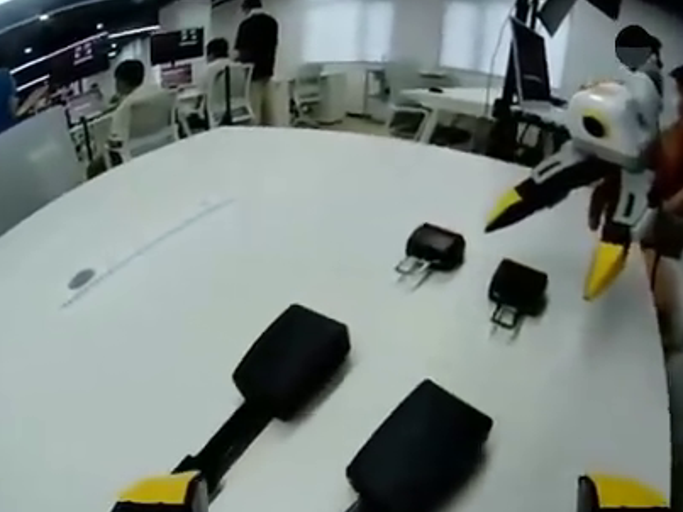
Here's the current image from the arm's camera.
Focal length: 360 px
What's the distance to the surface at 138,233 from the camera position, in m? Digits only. 0.437
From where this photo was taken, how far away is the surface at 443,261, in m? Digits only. 0.326
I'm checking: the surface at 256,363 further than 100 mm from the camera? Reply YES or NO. YES
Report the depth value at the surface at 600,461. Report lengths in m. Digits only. 0.151
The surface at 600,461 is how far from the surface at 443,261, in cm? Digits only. 22.1
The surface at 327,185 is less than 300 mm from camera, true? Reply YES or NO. NO
